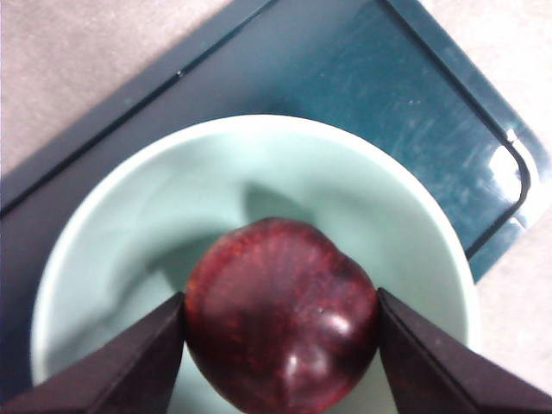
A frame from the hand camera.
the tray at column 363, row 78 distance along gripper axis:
8.3 cm
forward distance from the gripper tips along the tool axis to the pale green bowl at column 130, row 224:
1.0 cm
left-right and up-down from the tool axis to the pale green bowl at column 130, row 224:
left: 4.9 cm, then up: 2.2 cm
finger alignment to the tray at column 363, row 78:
right: 3.6 cm, then up: 6.4 cm
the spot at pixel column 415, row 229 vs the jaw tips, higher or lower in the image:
higher
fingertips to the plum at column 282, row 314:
2.4 cm
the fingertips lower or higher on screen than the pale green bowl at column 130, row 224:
lower
